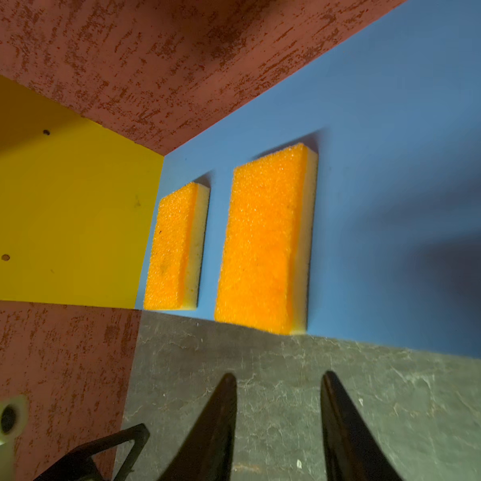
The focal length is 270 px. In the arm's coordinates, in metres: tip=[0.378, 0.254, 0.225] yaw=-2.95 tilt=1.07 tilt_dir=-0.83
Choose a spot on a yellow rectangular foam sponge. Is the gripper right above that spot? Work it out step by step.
Yellow rectangular foam sponge: pixel (267, 249)
Going straight down, the gripper lands at: (438, 362)
Gap right in the picture ≈ -0.045 m
Gap up in the picture ≈ 0.069 m
Picture right, in the arm's axes = (cos(yaw), sin(yaw)) = (cos(-2.95), sin(-2.95)) = (-0.982, -0.190)
Picture up, in the arm's axes = (-sin(yaw), cos(yaw)) = (0.190, -0.982)
Move = gap right × picture right + gap up × picture up = -0.045 × (-0.982, -0.190) + 0.069 × (0.190, -0.982) = (0.057, -0.059) m
Target = tip + move = (0.378, 0.254) + (0.057, -0.059) = (0.435, 0.195) m
Length of the move = √(0.057² + (-0.059)²) = 0.082 m
Lined up (within 0.02 m)? 0.082 ≥ 0.02, so no
